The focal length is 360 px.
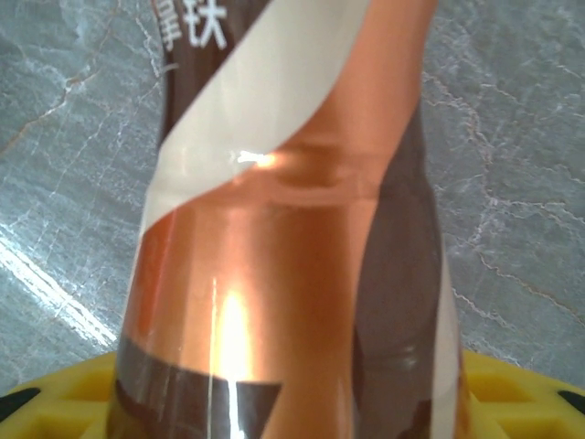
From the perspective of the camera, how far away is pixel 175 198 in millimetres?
57

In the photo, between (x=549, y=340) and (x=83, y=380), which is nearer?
(x=83, y=380)

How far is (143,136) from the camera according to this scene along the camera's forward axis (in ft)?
0.364

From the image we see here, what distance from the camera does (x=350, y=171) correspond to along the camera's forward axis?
0.058 meters

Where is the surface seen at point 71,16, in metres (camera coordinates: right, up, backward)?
(-0.064, 0.057, -0.102)

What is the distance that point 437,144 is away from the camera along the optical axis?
12.7 cm

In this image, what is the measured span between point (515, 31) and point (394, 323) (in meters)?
0.121

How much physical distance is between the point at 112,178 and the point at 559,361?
0.645ft

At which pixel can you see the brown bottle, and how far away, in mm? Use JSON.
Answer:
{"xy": [284, 230], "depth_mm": 53}

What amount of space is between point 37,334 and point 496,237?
169 millimetres

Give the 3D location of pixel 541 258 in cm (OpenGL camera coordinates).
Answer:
(10.0, -1.7, -14.5)

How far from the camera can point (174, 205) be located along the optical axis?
0.056 meters

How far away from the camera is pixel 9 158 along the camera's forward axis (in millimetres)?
106

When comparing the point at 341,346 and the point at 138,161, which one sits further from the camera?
the point at 138,161

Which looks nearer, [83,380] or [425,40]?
[83,380]

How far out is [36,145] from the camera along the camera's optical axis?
10.7 centimetres

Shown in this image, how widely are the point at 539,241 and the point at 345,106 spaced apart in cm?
12.6

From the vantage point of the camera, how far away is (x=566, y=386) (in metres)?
0.065
